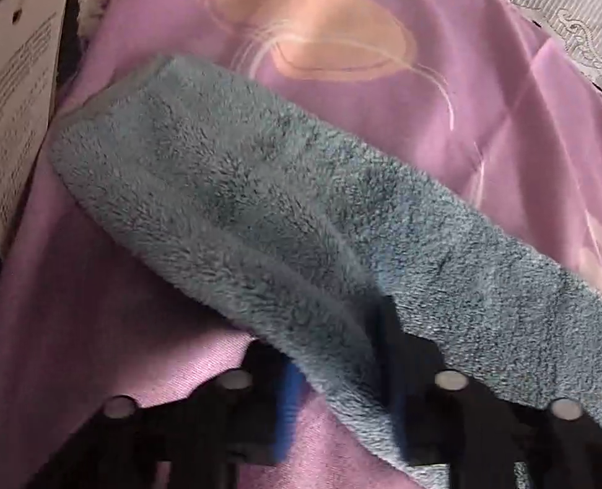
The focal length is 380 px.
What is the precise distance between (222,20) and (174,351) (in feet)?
0.532

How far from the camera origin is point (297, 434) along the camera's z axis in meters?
0.104

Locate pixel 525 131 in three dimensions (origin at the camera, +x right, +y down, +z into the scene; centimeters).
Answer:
(15.3, -7.6, 22.1)

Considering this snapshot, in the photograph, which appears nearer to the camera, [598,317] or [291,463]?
[291,463]

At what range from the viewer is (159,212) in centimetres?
10.8

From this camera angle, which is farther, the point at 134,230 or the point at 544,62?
the point at 544,62

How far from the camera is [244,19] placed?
180mm

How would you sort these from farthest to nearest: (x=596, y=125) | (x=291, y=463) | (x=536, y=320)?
(x=596, y=125) → (x=536, y=320) → (x=291, y=463)

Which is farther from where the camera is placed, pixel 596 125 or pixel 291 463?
pixel 596 125

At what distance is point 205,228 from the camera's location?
0.110m

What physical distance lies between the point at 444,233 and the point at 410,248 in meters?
0.018

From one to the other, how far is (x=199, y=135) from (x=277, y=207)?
3.8 centimetres

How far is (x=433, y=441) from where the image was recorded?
0.219 feet

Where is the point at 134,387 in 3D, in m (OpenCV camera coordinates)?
(-0.046, 0.039, 0.093)

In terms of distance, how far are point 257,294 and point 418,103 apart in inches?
5.91

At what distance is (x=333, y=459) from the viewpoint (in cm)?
10.4

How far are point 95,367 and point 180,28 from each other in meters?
0.148

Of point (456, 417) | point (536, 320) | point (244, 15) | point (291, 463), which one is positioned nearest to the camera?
point (456, 417)

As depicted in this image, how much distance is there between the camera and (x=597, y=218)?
0.208m

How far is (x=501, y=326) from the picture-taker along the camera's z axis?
0.134 metres

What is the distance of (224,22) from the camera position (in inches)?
6.75

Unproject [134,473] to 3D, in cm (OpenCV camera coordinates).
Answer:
(-3.1, 4.2, 5.6)

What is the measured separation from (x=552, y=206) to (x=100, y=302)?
22.9 centimetres
